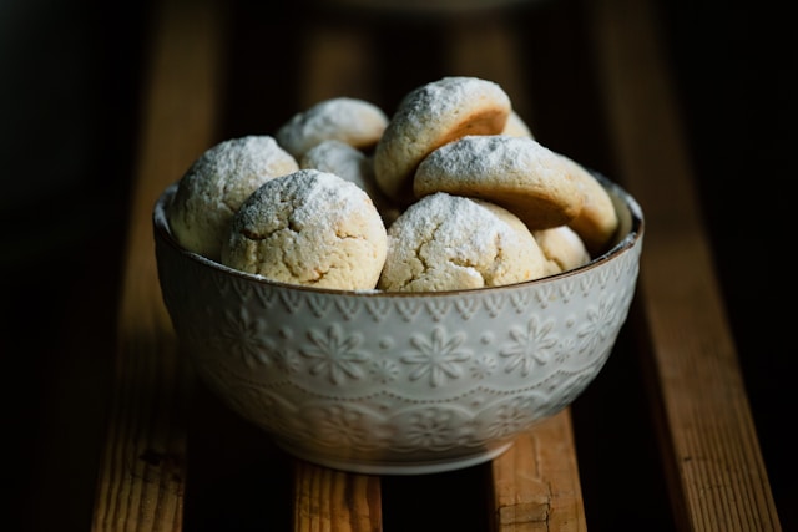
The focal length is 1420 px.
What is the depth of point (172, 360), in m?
0.535
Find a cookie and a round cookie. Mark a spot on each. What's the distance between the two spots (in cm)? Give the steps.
Cookie: at (504, 177), depth ≈ 42.7 cm
Round cookie: at (458, 247), depth ≈ 42.3 cm
Offset in the image plane ≈ 2.5 cm
Depth offset = 42.7 − 42.3 = 0.4 cm
Distance = √(offset in the image plane² + depth offset²) = √(2.5² + 0.4²) = 2.5 cm
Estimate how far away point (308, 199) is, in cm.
42.1
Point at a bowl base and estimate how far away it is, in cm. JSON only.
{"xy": [393, 466], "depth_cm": 45.4}
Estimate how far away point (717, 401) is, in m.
0.519
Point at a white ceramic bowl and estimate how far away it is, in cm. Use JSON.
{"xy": [397, 355], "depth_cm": 41.5}
